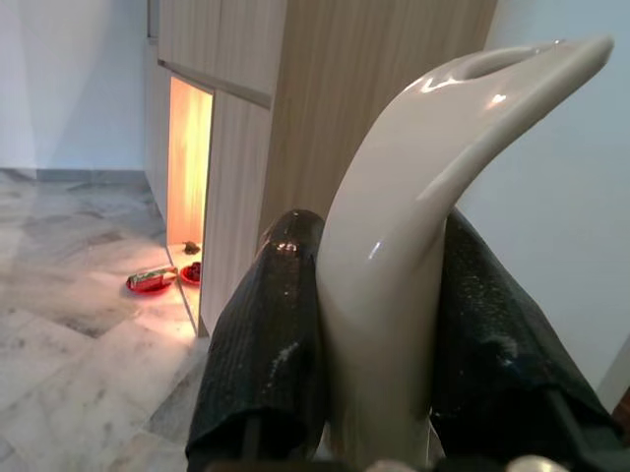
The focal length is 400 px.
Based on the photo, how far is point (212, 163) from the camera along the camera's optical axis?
0.99 metres

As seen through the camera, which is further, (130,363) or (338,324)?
(130,363)

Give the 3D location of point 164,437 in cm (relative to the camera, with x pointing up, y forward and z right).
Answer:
(-46.5, 88.7, -33.8)

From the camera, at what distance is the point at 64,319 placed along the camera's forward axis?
3.884 ft

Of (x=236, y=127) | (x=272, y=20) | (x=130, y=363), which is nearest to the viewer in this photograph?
(x=272, y=20)

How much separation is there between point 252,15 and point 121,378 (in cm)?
91.6

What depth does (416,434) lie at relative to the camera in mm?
66

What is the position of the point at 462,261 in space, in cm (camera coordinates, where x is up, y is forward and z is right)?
(-0.5, 6.3, 2.3)

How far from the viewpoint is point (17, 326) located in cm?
112.4

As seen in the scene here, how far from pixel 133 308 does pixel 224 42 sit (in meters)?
0.87

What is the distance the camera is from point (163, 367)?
1.08 meters

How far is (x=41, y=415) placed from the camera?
0.89 meters

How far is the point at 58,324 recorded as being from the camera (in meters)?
1.16

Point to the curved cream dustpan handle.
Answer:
(412, 226)

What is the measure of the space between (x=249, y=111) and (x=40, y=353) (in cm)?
86.6

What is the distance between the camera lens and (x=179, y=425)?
36.25 inches

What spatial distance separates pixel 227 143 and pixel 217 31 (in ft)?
0.93
